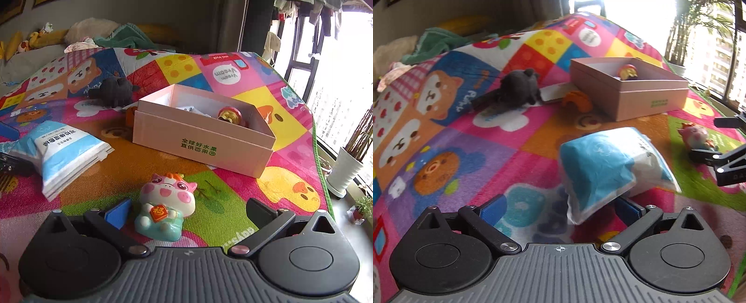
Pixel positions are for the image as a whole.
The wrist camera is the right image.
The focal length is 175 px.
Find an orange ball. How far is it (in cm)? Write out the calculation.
Pixel: (578, 102)
Opposite edges: (564, 96), (593, 106)
Apparent size = sqrt((593 - 564)**2 + (106 - 96)**2) = 31 px
Physical size ~ 5.3 cm
Depth = focal length * physical size / apparent size = 175 * 5.3 / 31 = 29.9 cm
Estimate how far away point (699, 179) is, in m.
0.167
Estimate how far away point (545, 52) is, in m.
0.397
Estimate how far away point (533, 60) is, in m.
0.391
